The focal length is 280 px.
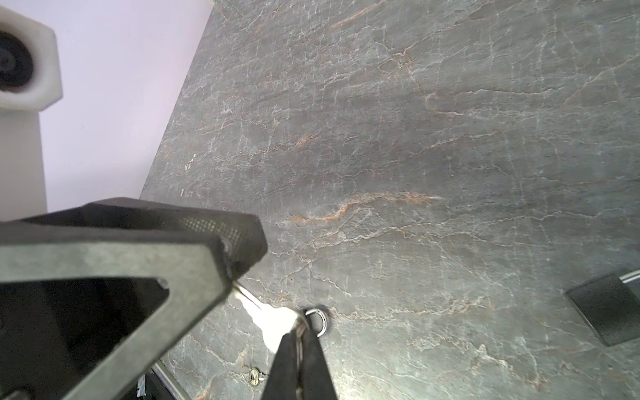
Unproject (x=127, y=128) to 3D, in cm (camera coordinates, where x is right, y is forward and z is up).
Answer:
(-43.6, 60.1, 15.1)

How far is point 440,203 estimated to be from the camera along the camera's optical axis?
0.875 feet

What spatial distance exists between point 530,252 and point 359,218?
14.0 cm

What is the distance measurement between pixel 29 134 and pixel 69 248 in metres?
0.072

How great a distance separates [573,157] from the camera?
22.7 cm

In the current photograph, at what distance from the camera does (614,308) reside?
18.7 centimetres

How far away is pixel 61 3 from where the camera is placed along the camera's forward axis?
1.589ft

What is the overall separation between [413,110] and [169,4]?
0.660 meters

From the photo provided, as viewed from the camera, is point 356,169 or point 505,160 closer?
point 505,160

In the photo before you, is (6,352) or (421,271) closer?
(6,352)

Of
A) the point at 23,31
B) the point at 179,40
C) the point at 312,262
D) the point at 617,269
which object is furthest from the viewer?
the point at 179,40

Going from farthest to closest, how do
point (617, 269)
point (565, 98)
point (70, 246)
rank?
point (565, 98)
point (617, 269)
point (70, 246)

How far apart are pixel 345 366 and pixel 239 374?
5.51 inches

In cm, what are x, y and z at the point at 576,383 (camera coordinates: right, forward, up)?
(16.0, 19.8, -10.8)

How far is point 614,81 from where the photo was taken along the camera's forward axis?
22.6 centimetres

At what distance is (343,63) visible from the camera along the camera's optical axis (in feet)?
1.229

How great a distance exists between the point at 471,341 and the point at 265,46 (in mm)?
487

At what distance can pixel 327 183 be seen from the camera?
0.339 m

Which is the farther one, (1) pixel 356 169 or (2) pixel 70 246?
(1) pixel 356 169

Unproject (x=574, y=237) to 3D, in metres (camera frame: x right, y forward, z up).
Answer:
(0.176, 0.215, -0.024)

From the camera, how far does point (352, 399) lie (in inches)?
10.35

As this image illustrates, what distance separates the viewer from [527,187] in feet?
0.777

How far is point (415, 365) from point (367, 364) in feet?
0.135
